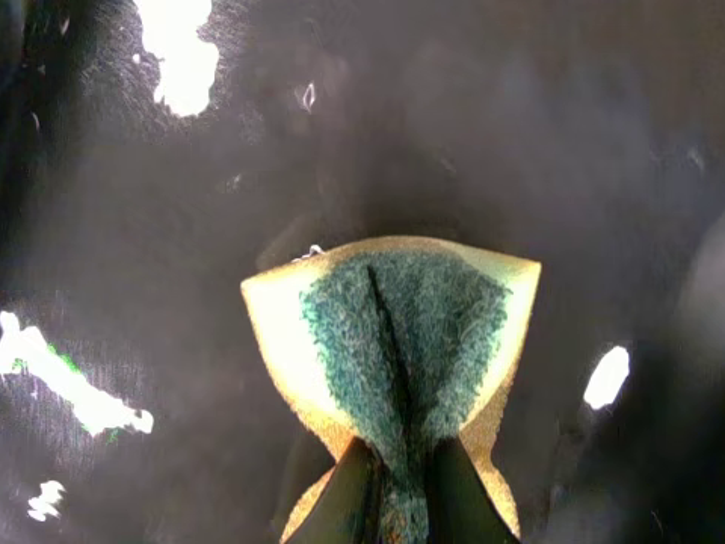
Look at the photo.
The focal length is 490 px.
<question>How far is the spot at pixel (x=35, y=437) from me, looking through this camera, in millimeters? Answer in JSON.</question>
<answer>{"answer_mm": 115}</answer>
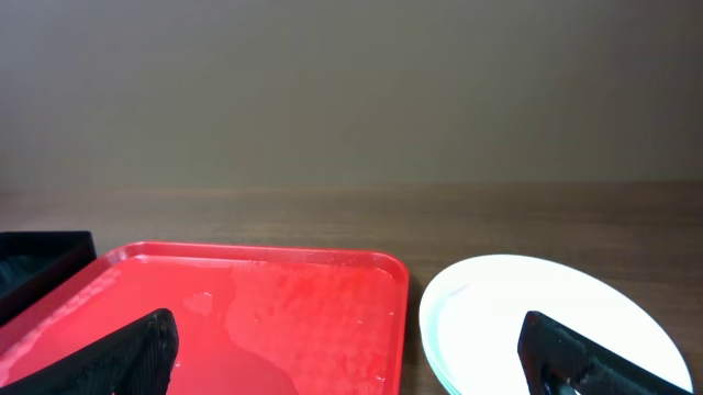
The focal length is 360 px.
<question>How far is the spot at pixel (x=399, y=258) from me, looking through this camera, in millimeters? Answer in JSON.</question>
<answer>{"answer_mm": 430}</answer>
